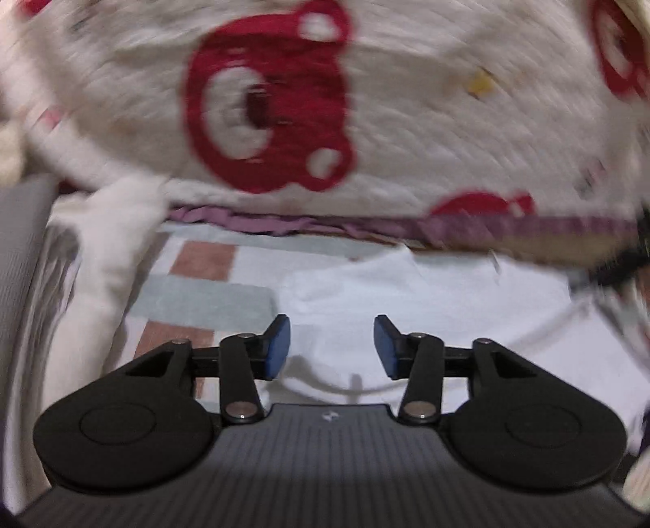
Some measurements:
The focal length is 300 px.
From where the camera is, is the spot at pixel (x=473, y=314) the more distant one compared to the spot at pixel (x=430, y=213)?
=> No
Which has more distance from the camera: the spot at pixel (x=456, y=402) or the spot at pixel (x=200, y=108)?
=> The spot at pixel (x=200, y=108)
Compare the depth of the spot at pixel (x=317, y=24) and the spot at pixel (x=216, y=127); which is closer to the camera?
=> The spot at pixel (x=317, y=24)
Report the depth value at the spot at pixel (x=293, y=509).
=> Roughly 3.5 centimetres
What's the 3D distance the spot at pixel (x=200, y=108) to the spot at pixel (x=456, y=402)?
=> Roughly 39.4 centimetres
